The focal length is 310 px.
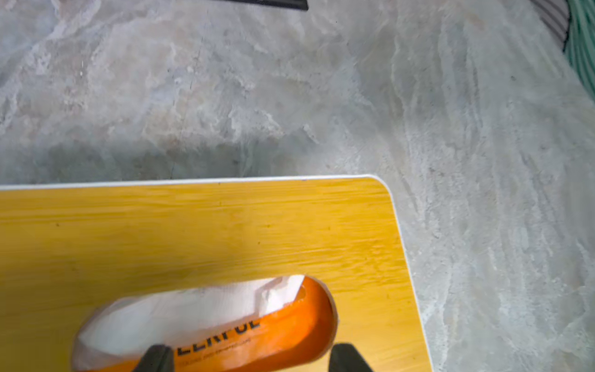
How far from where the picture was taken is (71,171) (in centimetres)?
20.0

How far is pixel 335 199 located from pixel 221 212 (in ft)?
0.209

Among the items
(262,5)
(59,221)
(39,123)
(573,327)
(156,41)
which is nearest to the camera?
(59,221)

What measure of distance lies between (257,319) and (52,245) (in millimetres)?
92

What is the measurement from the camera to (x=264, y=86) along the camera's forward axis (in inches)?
11.19

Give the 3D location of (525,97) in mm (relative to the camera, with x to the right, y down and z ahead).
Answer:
(283, -105, 442)

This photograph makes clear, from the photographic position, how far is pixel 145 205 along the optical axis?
5.12 inches

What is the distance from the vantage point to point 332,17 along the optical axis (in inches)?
13.56

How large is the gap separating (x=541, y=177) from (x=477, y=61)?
0.148m

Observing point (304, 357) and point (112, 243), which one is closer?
point (112, 243)

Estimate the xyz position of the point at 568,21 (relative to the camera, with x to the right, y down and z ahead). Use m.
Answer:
(0.413, -0.240, 0.552)

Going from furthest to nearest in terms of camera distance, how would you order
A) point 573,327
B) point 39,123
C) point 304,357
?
point 573,327 → point 39,123 → point 304,357

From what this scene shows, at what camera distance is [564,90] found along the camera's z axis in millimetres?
484

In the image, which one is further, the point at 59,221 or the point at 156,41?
the point at 156,41

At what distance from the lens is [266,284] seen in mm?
150

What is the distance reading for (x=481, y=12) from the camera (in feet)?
1.511

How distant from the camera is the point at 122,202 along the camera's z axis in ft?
0.414

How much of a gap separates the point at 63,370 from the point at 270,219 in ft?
0.328

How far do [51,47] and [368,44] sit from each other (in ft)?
0.997

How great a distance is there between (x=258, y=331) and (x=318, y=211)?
0.206 feet

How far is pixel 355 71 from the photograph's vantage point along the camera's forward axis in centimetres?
33.5

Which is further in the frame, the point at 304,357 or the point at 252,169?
the point at 252,169

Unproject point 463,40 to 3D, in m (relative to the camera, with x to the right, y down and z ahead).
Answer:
(0.203, -0.171, 0.426)
